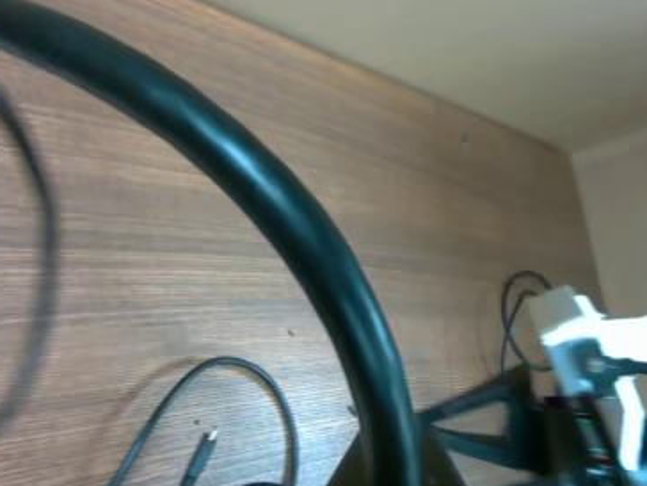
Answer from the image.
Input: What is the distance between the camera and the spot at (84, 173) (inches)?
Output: about 16.5 in
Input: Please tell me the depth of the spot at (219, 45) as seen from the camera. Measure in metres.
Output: about 0.528 m
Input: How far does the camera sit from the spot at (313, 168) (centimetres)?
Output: about 56.3 cm
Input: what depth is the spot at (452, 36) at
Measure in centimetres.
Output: about 61.4 cm
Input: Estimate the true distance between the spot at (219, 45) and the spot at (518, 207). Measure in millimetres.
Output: about 486 mm
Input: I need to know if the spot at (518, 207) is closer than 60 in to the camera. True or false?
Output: true
